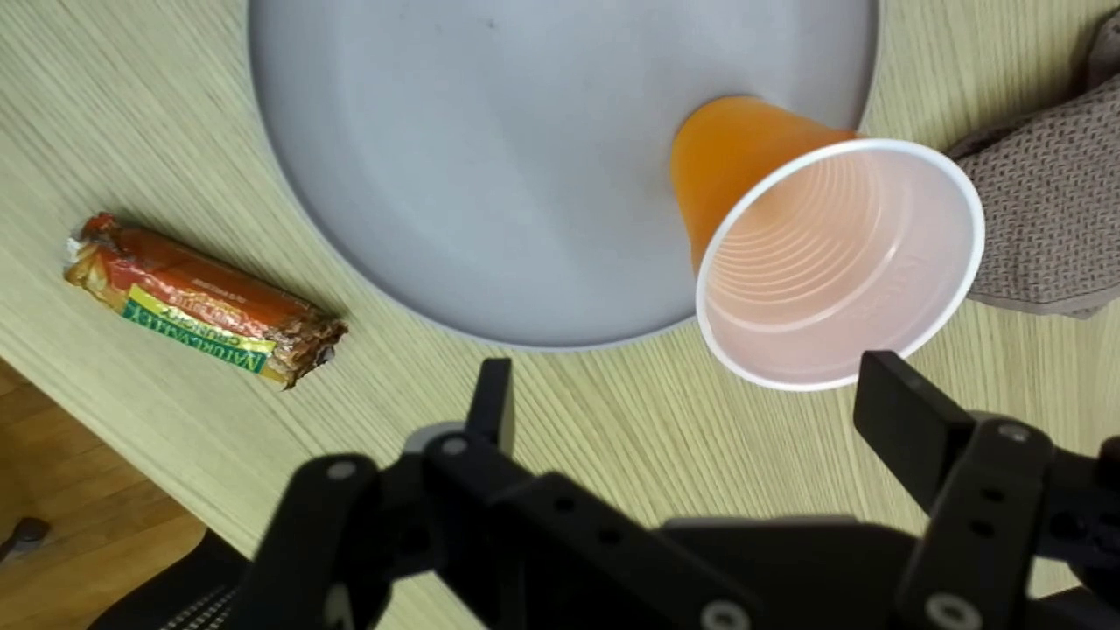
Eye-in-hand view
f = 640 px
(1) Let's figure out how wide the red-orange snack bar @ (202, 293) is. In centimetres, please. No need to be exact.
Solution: 4
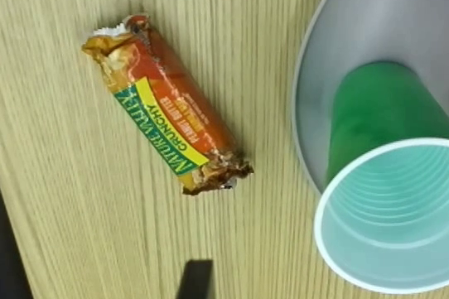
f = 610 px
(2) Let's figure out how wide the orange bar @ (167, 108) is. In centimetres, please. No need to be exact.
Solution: 4
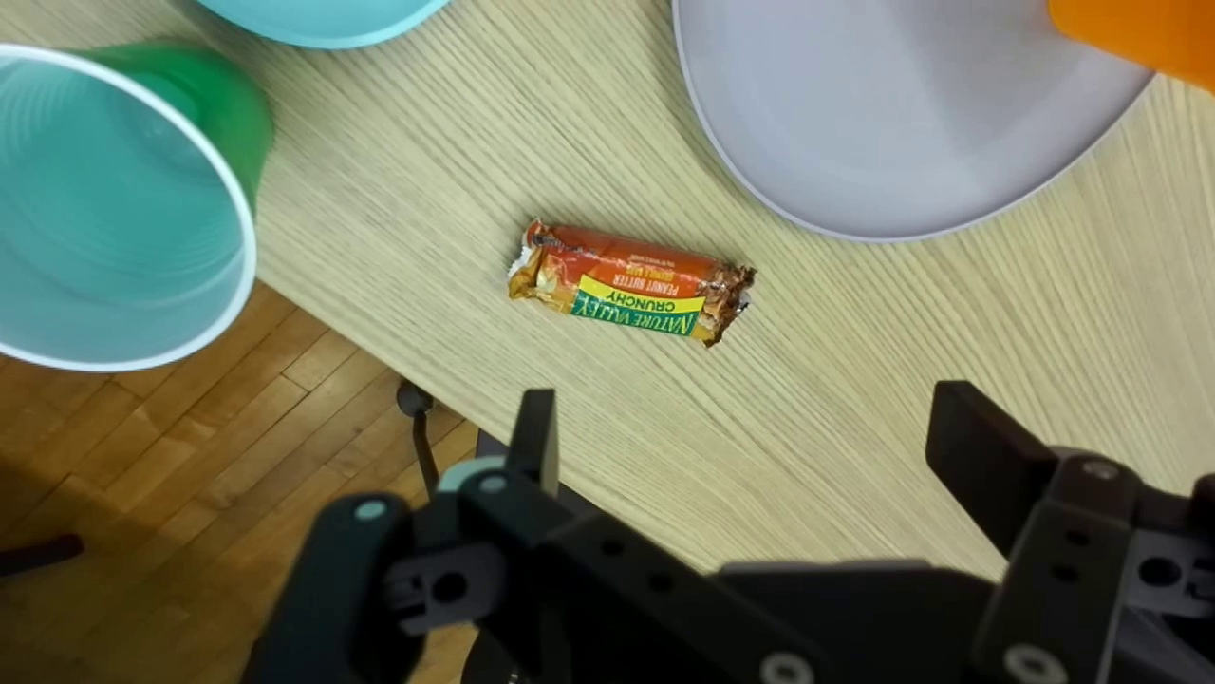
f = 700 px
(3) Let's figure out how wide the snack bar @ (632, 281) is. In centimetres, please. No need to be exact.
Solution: 4
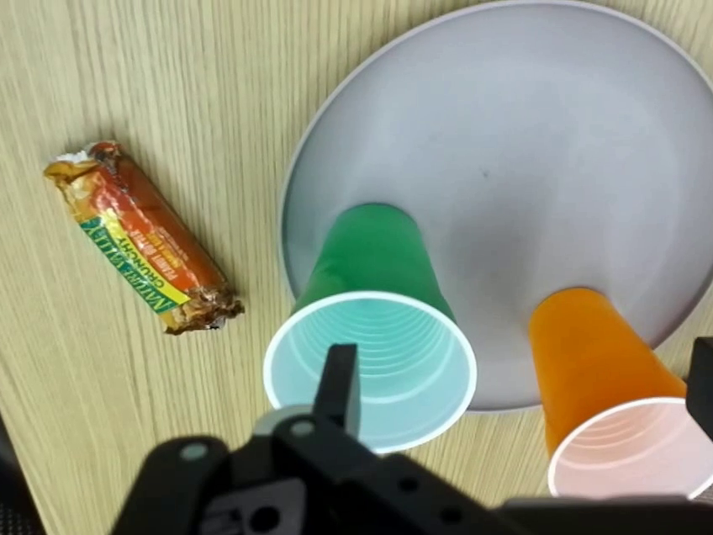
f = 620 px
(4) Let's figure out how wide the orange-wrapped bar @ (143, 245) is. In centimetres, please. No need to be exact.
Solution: 4
